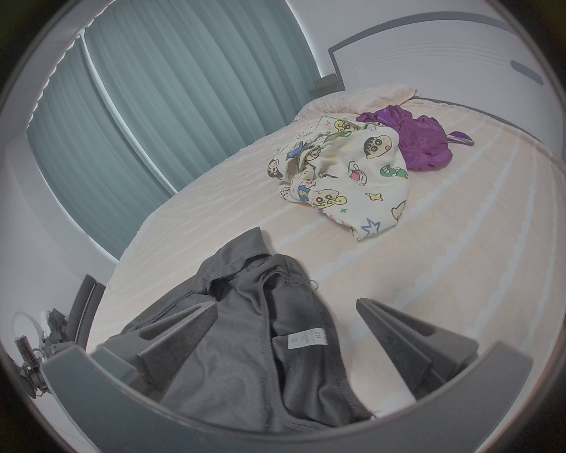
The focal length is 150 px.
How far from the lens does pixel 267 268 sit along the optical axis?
183mm

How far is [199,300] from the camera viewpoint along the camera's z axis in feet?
0.694

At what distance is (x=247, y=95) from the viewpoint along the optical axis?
41.02 inches

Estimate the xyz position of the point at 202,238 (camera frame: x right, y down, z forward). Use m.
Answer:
(-0.200, 0.029, 0.359)

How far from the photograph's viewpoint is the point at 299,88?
3.731 ft

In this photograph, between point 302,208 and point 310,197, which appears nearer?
point 310,197

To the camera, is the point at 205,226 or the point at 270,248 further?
the point at 205,226

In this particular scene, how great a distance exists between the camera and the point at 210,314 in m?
0.081

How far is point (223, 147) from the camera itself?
4.126ft

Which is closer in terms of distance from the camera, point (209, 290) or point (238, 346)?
point (238, 346)

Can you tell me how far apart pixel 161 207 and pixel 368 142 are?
134.8 cm

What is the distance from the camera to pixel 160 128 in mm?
967

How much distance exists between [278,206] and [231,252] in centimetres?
14.0

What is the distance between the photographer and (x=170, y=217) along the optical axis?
2.156ft

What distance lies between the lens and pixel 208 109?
3.359 feet

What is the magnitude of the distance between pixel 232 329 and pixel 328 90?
160.6cm

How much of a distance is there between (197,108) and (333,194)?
4.799 ft

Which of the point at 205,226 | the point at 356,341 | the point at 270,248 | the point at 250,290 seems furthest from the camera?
the point at 205,226

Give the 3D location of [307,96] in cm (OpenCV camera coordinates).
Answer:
(25.1, -127.4, 120.6)

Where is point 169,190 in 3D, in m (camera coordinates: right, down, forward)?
(-1.144, -0.370, 1.302)

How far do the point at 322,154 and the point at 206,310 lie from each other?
0.278 metres

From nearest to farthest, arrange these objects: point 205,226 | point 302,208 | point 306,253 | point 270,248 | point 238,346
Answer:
point 238,346, point 306,253, point 270,248, point 302,208, point 205,226

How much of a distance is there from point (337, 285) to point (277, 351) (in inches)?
3.68
